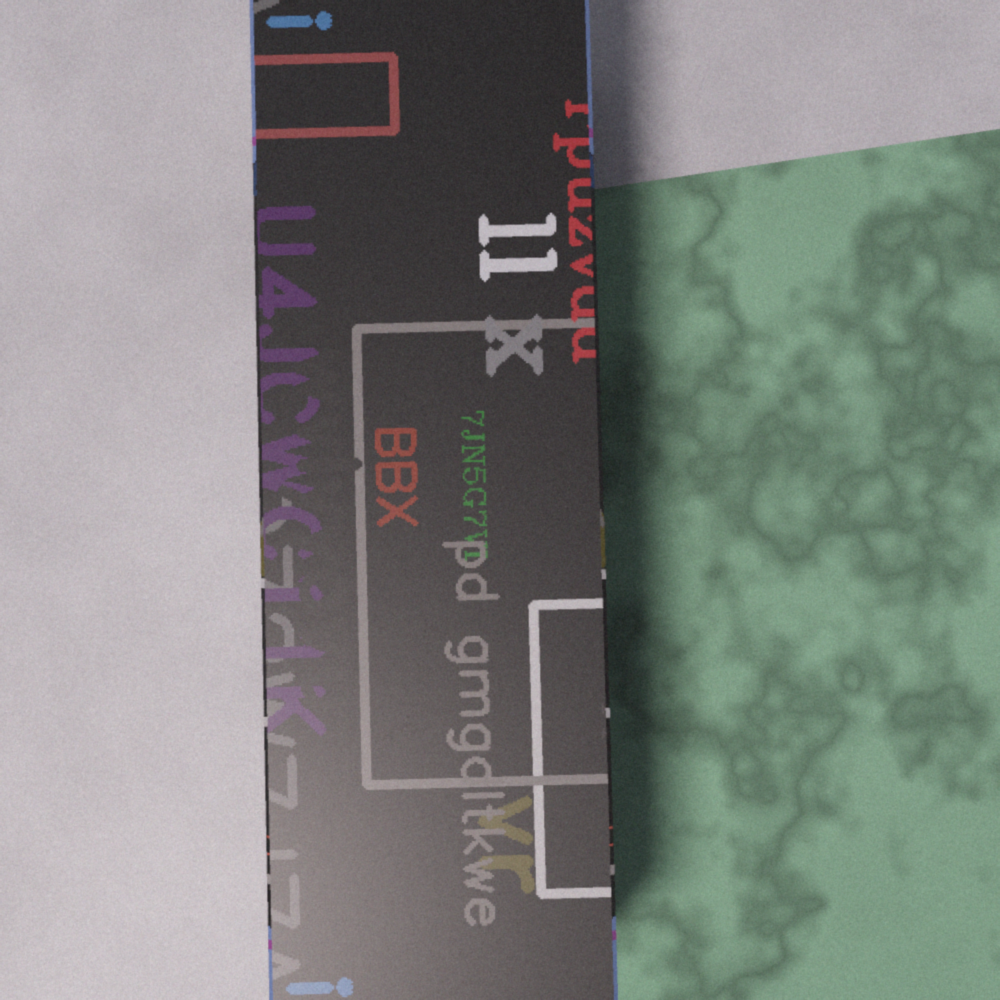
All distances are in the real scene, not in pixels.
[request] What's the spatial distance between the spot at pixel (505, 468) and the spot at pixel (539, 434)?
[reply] 0.4 inches
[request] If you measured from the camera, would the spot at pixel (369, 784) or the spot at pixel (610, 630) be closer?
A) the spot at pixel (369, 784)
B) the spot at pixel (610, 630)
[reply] A
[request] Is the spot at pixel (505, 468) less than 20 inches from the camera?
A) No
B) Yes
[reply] B
